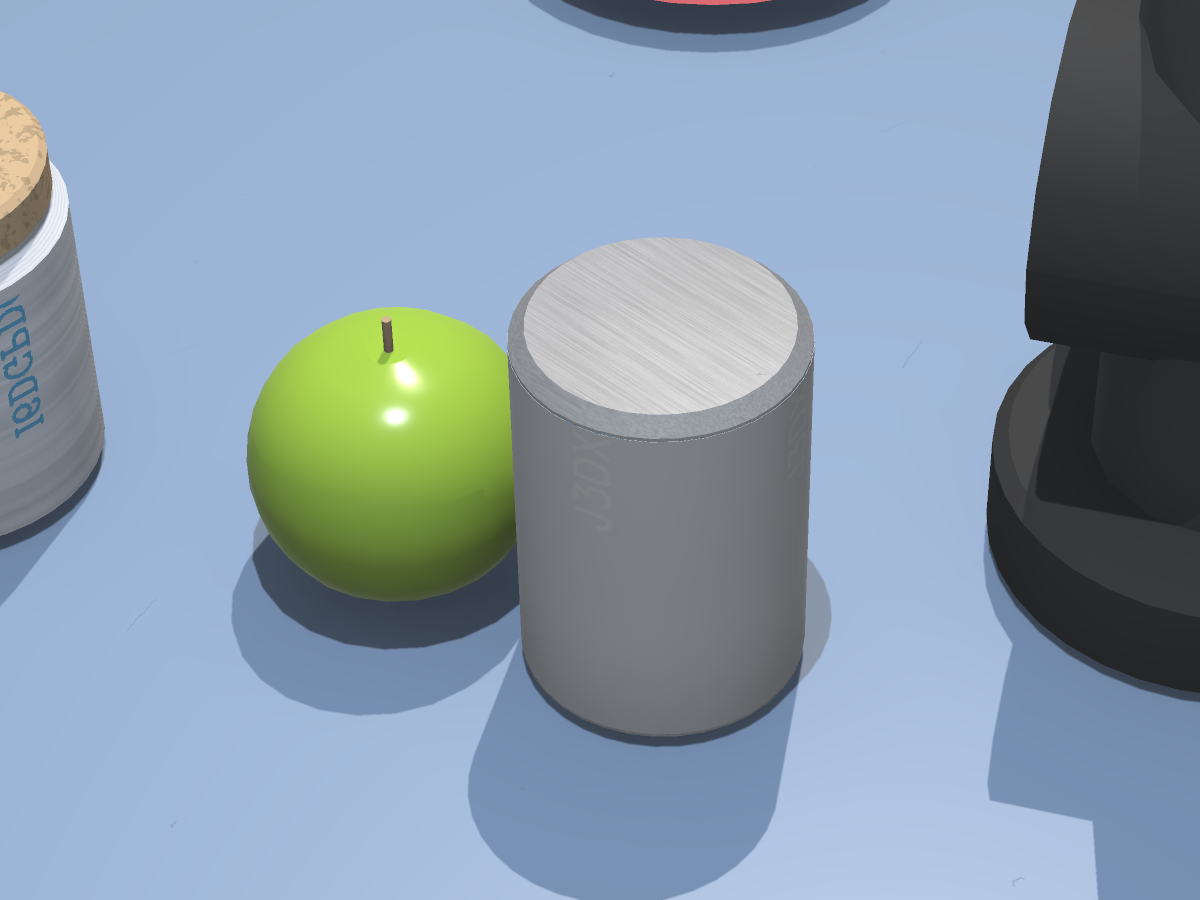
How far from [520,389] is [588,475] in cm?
2.6

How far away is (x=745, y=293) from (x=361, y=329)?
0.11 meters

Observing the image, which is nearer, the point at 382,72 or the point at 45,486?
the point at 45,486

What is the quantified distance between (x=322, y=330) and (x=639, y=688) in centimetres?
12.7

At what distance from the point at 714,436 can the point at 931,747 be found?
4.67 inches

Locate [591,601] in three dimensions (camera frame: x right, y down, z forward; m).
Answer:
(-0.002, 0.037, 0.814)

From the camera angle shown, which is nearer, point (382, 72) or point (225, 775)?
point (225, 775)

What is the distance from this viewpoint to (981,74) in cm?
105.4

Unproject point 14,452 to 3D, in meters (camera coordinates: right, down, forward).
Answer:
(-0.156, 0.001, 0.881)

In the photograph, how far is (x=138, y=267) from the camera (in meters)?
0.99

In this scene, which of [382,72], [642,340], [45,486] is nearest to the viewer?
[642,340]

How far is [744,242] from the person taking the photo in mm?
993

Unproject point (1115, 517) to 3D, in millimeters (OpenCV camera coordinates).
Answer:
(133, 17, 852)

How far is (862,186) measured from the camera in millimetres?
1012

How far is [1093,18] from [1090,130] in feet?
0.10

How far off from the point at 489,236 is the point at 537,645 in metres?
0.19

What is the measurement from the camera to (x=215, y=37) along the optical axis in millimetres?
1076

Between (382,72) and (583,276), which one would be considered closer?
(583,276)

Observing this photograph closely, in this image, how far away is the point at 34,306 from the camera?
860 mm

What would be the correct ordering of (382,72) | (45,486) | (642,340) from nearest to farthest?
(642,340) < (45,486) < (382,72)

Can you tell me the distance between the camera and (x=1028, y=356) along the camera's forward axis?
95.2 cm

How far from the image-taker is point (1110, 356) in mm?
844

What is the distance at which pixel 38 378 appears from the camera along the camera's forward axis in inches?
34.40
